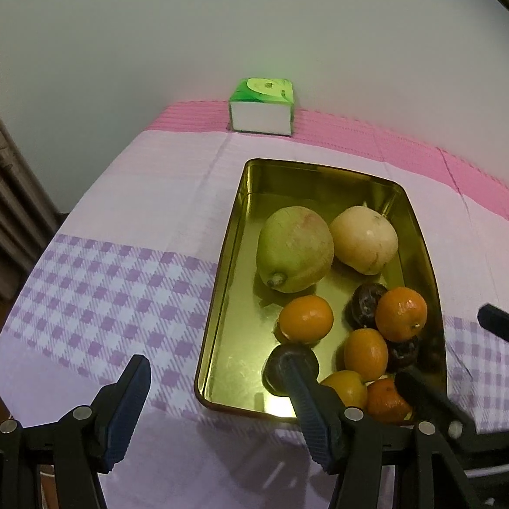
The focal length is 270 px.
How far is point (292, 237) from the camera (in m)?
0.18
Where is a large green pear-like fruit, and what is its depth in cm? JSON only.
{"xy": [296, 245], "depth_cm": 17.6}
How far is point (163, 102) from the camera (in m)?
0.47
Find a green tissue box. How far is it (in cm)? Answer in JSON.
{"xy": [260, 102], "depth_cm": 31.2}
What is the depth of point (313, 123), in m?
0.37
